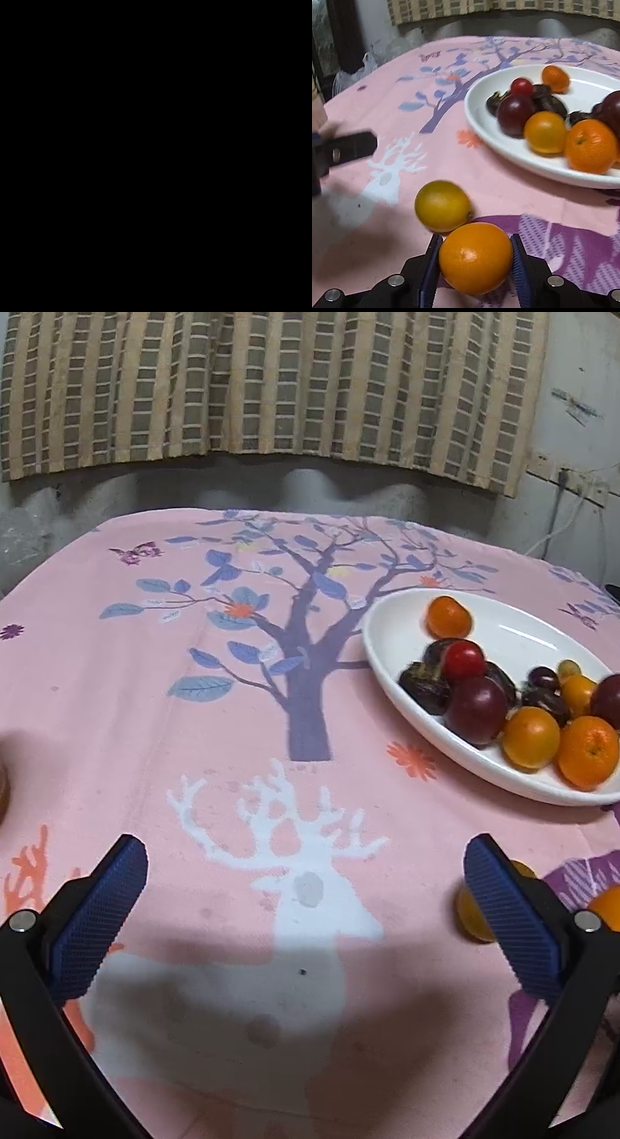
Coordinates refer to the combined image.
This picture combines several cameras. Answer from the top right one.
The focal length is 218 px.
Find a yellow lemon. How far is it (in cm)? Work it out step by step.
Position in the image: (443, 206)
Endpoints: (418, 219), (465, 192)
Span in pixels = √((465 - 418)² + (219 - 192)²) = 54 px
Physical span ≈ 3.8 cm
Distance = focal length · physical span / span in pixels = 218 · 3.8 / 54 = 15.3 cm
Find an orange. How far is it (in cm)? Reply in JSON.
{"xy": [475, 257], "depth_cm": 9.4}
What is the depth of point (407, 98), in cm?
32.8
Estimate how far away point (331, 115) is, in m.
0.347
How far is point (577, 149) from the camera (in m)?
0.152
